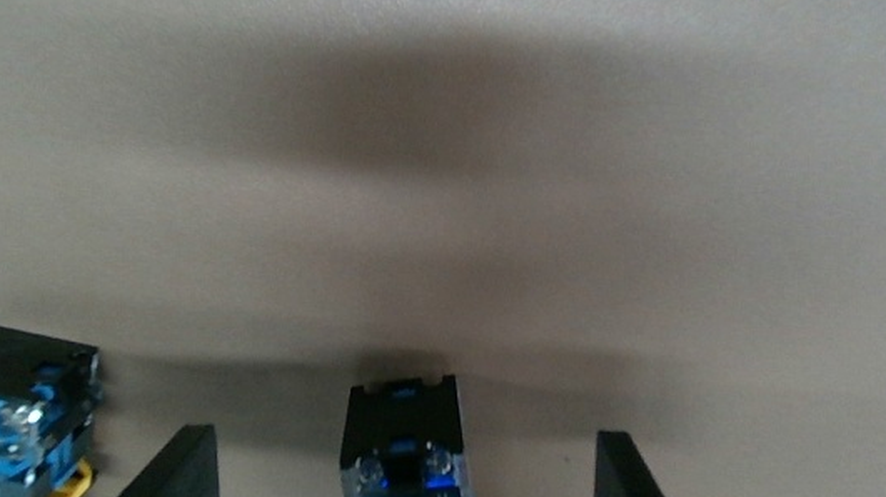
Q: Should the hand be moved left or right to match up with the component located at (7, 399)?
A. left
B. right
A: A
